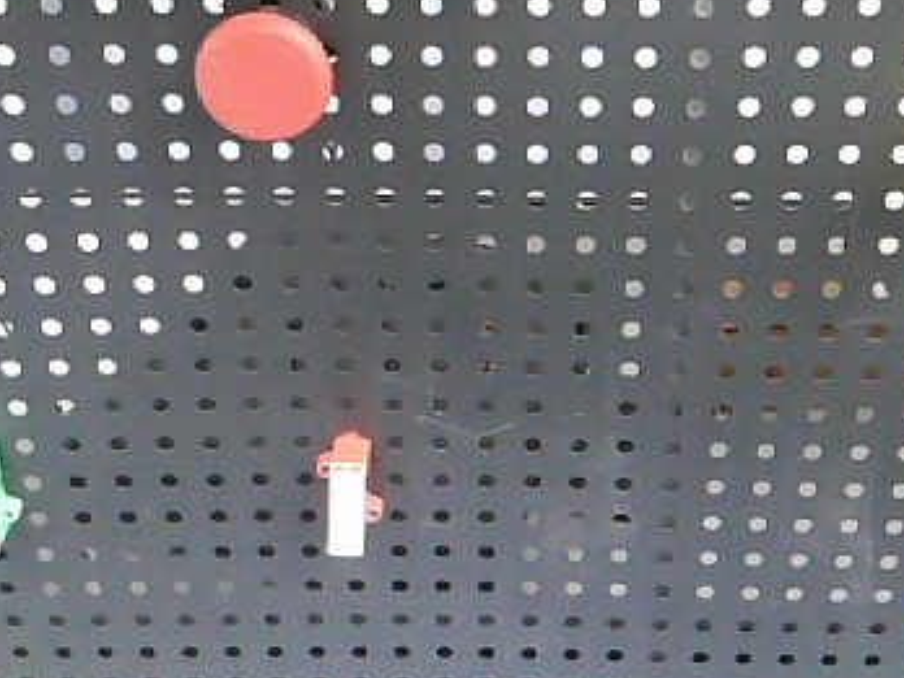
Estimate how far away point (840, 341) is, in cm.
41.7
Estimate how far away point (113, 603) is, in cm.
47.1
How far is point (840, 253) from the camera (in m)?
0.405
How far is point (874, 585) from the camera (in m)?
0.462
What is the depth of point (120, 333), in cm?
42.1
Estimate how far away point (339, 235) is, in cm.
40.7
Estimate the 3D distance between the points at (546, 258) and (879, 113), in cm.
11.1
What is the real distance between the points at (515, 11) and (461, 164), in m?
0.052
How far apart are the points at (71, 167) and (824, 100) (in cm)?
23.0
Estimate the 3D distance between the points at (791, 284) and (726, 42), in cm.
8.5
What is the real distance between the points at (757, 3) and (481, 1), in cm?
7.9
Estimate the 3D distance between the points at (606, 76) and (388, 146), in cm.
7.0
